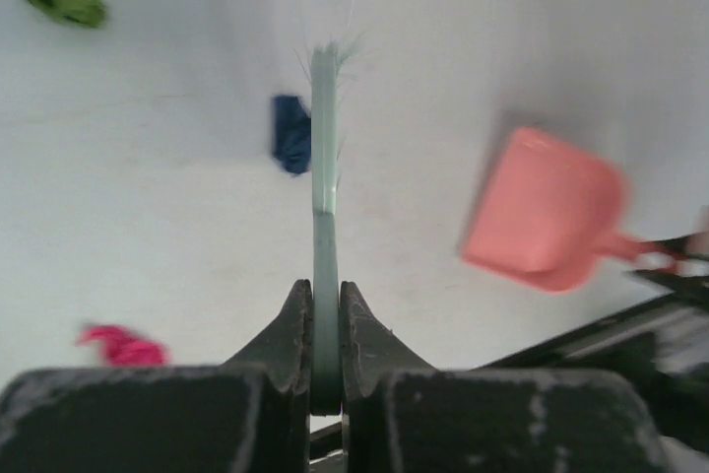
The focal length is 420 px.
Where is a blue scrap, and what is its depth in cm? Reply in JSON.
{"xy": [292, 120], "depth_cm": 34.9}
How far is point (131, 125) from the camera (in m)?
0.304
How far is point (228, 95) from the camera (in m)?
0.328
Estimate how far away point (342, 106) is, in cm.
36.6
